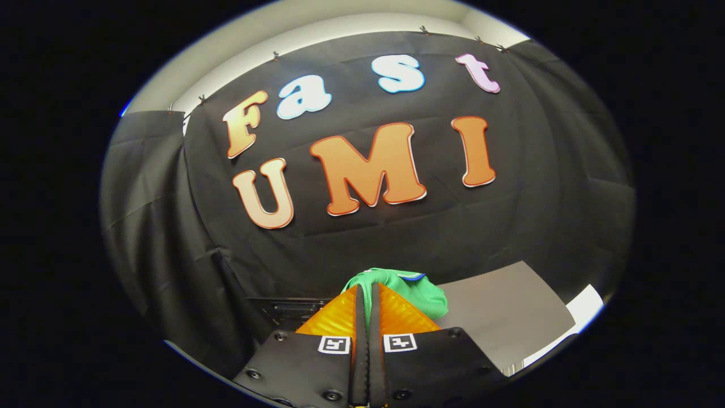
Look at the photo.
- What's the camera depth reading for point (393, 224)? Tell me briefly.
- Seen from the camera, point (393, 224) lies at a depth of 68.5 centimeters.
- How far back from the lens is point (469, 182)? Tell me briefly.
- The distance between the lens and point (469, 182) is 62.3 centimeters.
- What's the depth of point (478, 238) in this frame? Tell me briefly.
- Point (478, 238) appears at a camera distance of 68.2 centimeters.
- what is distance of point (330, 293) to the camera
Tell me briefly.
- Point (330, 293) sits 80.1 centimeters from the camera.
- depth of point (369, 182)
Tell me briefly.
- The distance from the camera to point (369, 182) is 63.7 centimeters.
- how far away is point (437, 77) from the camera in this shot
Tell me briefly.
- Point (437, 77) is at a depth of 51.2 centimeters.
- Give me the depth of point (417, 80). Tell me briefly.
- The distance between the lens and point (417, 80) is 52.4 centimeters.
